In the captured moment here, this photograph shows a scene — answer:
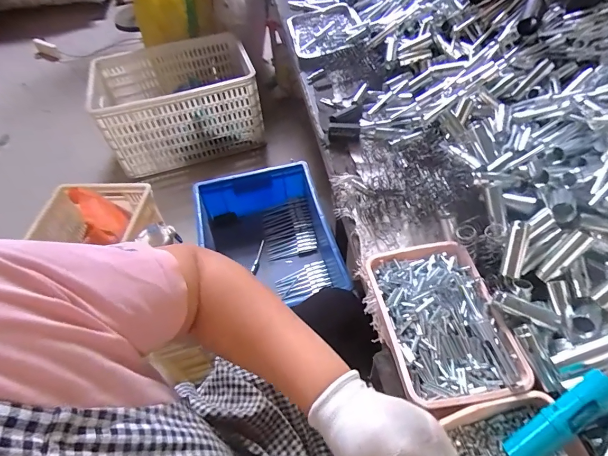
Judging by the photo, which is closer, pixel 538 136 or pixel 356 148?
pixel 538 136

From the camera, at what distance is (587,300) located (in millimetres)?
415

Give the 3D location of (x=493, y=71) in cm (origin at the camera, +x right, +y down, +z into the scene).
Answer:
(33.4, -27.6, 63.8)

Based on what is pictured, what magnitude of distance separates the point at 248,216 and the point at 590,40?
2.639ft

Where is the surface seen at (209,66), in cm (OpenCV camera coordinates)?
(-45.4, -77.3, 173.2)

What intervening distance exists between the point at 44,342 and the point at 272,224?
80.1 centimetres

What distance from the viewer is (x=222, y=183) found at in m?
0.938

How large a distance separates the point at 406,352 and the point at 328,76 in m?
0.677

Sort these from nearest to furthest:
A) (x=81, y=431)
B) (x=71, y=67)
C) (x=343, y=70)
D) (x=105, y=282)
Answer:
(x=81, y=431)
(x=105, y=282)
(x=343, y=70)
(x=71, y=67)

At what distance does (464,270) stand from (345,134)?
348 mm

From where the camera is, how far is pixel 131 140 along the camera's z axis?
1.451 meters

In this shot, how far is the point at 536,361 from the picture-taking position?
404 millimetres

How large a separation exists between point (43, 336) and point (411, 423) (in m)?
0.254

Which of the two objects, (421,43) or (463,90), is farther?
(421,43)

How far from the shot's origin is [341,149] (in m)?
0.706

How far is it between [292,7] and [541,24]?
2.555ft

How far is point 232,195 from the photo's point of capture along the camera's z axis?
38.24 inches

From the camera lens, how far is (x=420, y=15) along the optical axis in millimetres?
791

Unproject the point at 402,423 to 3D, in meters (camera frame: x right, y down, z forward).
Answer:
(0.074, 0.148, 0.274)

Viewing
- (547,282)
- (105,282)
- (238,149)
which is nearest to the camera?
(105,282)

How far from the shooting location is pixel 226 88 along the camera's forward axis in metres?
1.380

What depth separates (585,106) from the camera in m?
0.509

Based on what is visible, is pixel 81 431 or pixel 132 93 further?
pixel 132 93
